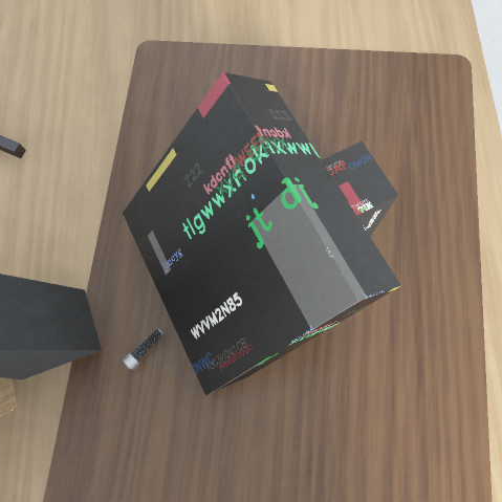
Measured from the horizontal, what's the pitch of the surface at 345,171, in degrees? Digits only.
0

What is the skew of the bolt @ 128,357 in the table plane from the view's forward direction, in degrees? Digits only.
44

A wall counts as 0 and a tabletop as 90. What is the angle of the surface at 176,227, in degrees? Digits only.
41

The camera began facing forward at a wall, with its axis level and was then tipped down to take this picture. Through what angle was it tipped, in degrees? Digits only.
72

